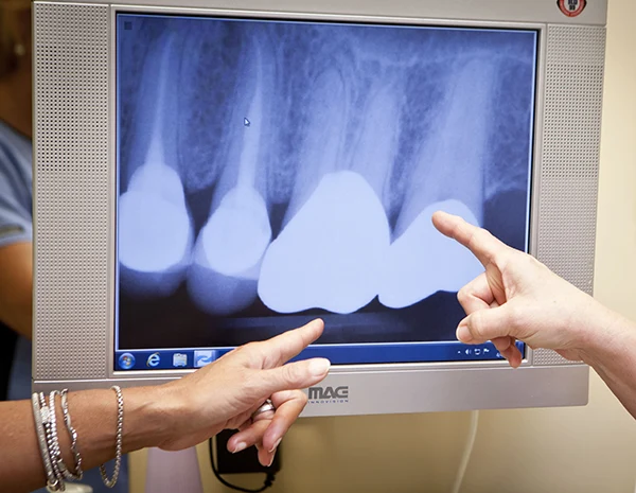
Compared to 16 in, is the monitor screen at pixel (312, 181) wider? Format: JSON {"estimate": false}
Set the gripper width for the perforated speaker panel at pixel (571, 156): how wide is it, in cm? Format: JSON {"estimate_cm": 4.4}
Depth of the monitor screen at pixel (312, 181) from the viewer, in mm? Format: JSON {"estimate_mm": 853}
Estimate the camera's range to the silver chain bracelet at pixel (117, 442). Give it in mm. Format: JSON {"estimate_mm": 776}
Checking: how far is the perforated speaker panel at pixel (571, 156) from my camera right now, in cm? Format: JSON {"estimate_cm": 88.2}
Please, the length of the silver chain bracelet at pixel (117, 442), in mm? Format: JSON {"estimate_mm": 70}
